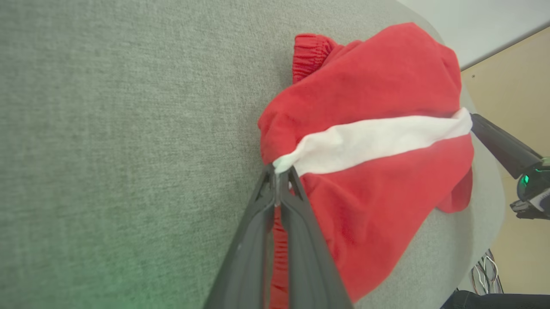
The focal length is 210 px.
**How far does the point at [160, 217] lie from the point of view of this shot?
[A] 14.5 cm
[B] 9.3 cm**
B

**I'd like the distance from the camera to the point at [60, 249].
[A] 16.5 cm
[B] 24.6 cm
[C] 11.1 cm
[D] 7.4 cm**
D

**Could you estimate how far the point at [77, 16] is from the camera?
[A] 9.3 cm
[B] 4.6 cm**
A

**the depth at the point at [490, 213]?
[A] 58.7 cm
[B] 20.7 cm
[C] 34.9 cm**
C

